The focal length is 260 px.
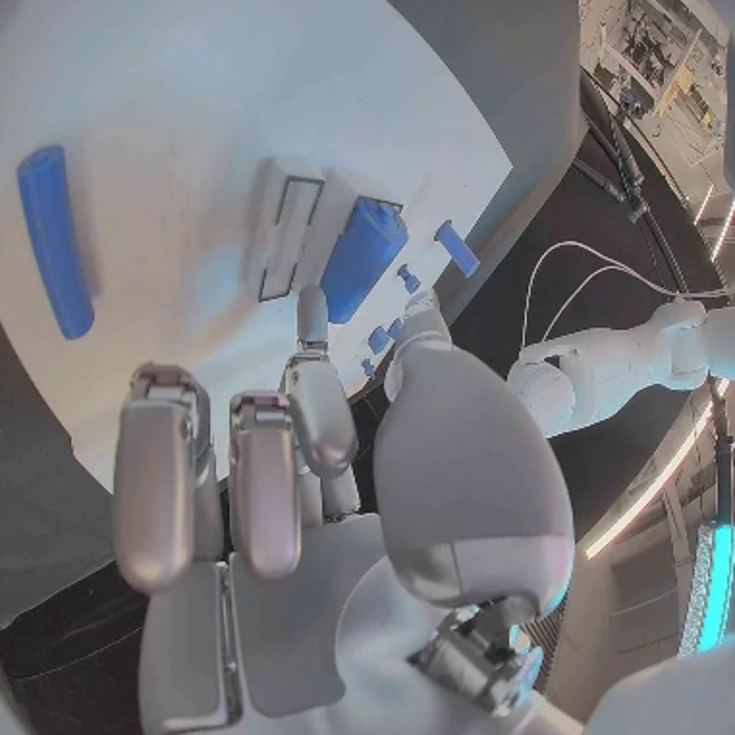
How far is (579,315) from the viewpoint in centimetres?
53.4

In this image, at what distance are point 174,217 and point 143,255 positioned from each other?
1.7 centimetres

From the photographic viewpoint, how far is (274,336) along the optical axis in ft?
0.58

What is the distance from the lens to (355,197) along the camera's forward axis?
0.367 ft

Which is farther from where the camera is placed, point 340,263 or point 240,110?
point 340,263

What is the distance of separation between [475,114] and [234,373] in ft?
0.74

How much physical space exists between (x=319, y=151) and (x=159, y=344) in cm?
10.4

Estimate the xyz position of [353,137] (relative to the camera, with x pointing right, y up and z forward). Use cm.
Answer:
(-0.6, 8.4, 10.2)

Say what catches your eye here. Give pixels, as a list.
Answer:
- long blue peg [54, 242]

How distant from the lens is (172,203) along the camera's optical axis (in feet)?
0.23

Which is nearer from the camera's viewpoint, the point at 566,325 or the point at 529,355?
the point at 529,355

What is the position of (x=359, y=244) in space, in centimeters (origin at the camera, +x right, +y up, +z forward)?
(-0.4, 4.8, 12.0)

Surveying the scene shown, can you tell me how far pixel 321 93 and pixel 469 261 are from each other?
0.16m

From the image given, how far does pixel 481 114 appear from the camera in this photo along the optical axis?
0.473 ft

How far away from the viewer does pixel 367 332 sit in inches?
11.22

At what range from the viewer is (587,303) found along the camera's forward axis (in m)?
0.52

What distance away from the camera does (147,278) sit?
0.258ft

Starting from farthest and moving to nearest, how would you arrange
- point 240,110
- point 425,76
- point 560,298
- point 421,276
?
point 560,298
point 421,276
point 425,76
point 240,110
